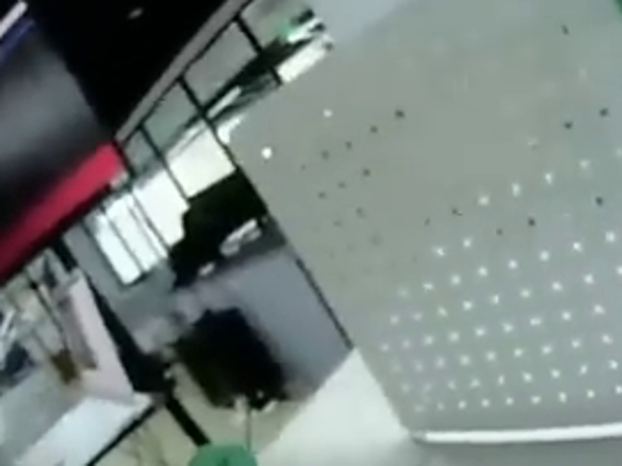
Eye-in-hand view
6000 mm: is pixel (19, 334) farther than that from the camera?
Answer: No.
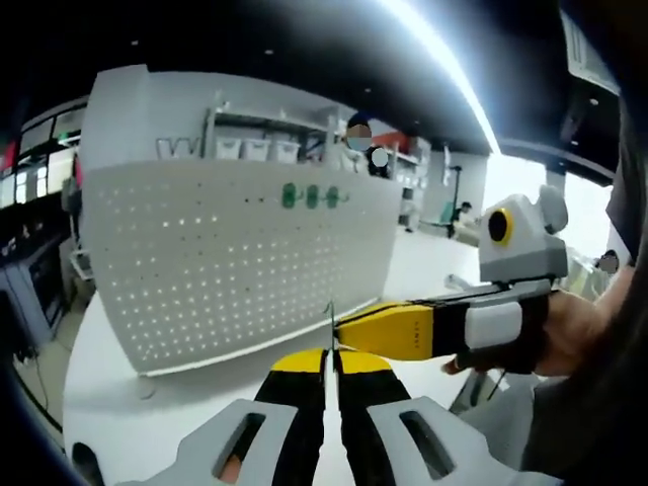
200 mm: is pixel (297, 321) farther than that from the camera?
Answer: Yes.
